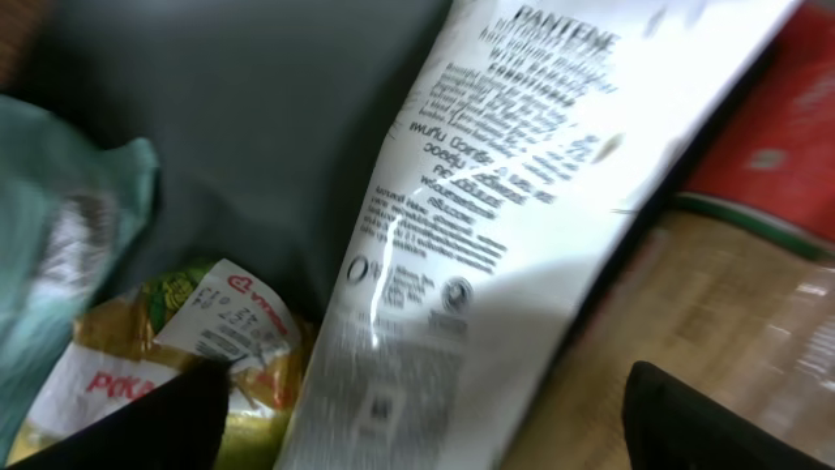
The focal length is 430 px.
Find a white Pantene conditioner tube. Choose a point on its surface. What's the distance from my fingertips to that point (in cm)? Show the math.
Where the fingertips would meet: at (414, 386), depth ≈ 9.5 cm
White Pantene conditioner tube: at (569, 90), depth ≈ 9.0 cm
Forward = object depth - fingertip depth = 9.0 - 9.5 = -0.5 cm
Right of the fingertips ≈ 3.3 cm
Down from the fingertips ≈ -6.5 cm
Distance = sqrt(forward^2 + right^2 + down^2) = sqrt((-0.5)^2 + 3.3^2 + (-6.5)^2) = 7.3 cm
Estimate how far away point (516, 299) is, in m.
0.096
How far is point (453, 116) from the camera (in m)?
0.092
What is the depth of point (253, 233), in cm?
12.5
